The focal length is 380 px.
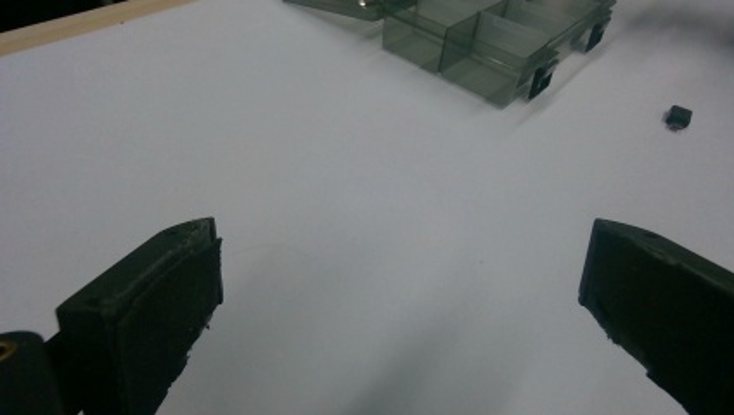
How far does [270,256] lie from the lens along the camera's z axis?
199 millimetres

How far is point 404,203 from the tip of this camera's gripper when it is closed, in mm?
116

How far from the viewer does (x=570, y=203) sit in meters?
0.24

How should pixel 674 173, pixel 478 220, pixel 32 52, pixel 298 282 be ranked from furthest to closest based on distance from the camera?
1. pixel 32 52
2. pixel 674 173
3. pixel 478 220
4. pixel 298 282

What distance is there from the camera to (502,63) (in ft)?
0.87

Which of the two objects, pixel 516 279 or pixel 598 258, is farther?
pixel 516 279

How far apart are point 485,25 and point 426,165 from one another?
0.15 meters

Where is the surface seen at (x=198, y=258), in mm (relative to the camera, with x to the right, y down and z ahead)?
(-34, 10, 76)

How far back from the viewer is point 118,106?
0.881 feet

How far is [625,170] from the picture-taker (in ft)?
0.85

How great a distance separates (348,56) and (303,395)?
10.77 inches

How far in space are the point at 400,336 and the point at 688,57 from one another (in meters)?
0.41

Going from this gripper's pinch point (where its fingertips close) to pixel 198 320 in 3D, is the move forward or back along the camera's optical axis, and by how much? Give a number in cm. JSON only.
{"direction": "back", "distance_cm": 3.8}

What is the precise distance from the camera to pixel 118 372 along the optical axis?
0.181 feet

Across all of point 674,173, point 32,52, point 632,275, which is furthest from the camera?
point 32,52

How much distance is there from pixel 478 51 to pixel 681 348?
0.822 feet

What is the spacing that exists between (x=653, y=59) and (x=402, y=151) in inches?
11.49

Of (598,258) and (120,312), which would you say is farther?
(598,258)

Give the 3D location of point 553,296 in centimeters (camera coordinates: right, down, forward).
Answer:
(9.7, 4.6, 19.4)

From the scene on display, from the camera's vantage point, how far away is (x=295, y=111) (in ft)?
0.91

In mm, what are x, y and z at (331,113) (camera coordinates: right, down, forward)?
(-26, -70, 278)

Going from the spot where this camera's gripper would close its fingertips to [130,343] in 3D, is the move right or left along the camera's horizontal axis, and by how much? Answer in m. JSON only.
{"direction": "left", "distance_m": 0.046}

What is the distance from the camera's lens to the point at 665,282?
0.07 m

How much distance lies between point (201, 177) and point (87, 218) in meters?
0.06

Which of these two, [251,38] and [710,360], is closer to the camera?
[710,360]

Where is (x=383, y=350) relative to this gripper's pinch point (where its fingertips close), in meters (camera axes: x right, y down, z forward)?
(-0.002, 0.058, 0.059)

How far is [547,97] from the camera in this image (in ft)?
1.01
